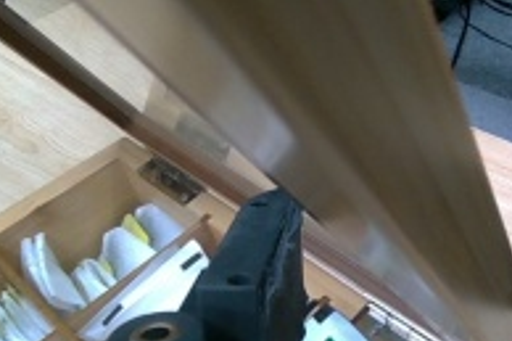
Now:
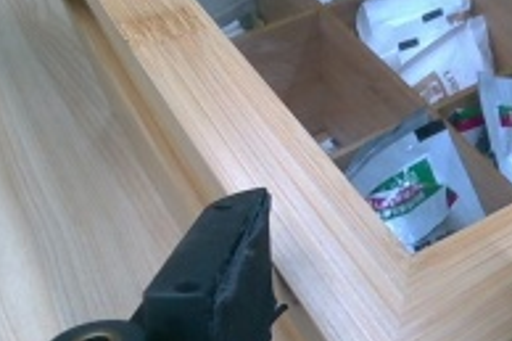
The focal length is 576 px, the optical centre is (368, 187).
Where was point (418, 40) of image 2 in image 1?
out of view
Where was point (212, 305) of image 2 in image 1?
on the gripper
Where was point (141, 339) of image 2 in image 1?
on the gripper
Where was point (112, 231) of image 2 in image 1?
out of view
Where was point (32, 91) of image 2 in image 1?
out of view
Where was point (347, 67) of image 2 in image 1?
out of view
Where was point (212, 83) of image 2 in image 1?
out of view
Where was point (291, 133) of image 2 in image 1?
out of view
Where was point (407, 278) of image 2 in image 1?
out of view
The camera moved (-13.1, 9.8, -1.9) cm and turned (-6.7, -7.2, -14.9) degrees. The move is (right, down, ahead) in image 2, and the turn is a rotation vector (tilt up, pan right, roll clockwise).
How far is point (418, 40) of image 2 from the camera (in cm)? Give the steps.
Same point in image 1: out of view, so can't triangulate
Depth ~ 22.9 cm
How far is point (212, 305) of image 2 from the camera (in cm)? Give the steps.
Same point in image 1: it moves with the camera, so can't triangulate
Depth ~ 6.6 cm
